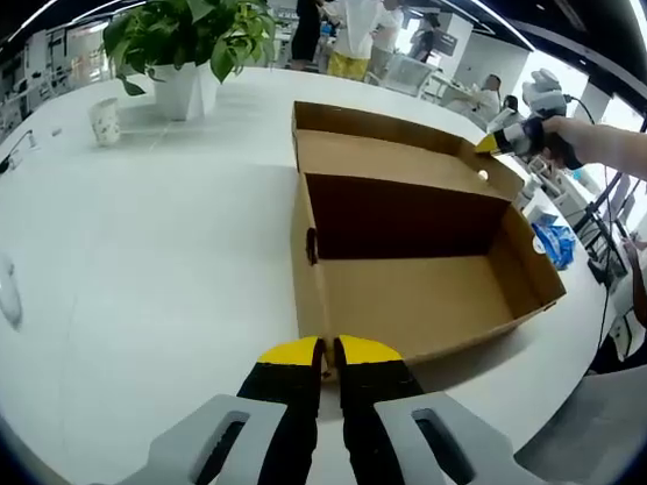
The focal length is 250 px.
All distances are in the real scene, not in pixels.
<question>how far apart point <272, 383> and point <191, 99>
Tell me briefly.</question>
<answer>Straight line: 501 millimetres.</answer>
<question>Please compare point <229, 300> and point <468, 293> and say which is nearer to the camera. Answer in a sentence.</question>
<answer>Point <229, 300> sits closer.</answer>
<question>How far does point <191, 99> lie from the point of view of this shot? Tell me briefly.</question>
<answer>Around 370 millimetres.</answer>
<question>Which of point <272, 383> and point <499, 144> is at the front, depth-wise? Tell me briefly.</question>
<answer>Looks like point <272, 383>.</answer>
